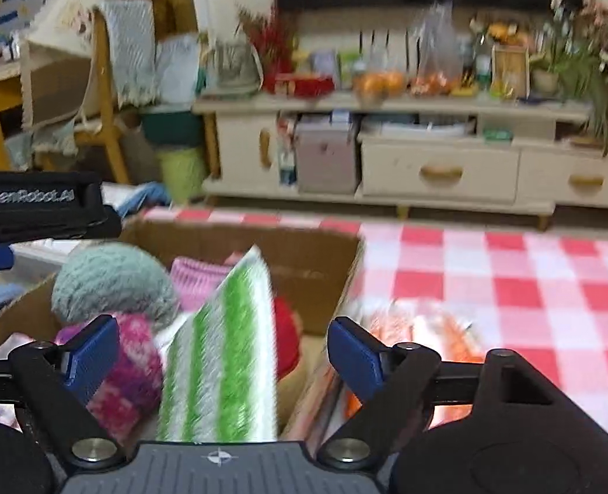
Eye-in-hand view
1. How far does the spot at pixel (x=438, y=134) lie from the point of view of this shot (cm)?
About 127.1 centimetres.
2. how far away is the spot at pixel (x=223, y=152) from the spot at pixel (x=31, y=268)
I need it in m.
About 1.044 metres.
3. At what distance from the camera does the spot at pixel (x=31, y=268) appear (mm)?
About 538 millimetres.
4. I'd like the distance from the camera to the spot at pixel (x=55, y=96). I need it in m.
About 1.341 metres.
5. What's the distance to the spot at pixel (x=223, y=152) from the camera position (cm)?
About 150.8 centimetres.
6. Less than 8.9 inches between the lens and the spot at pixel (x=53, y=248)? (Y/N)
N.
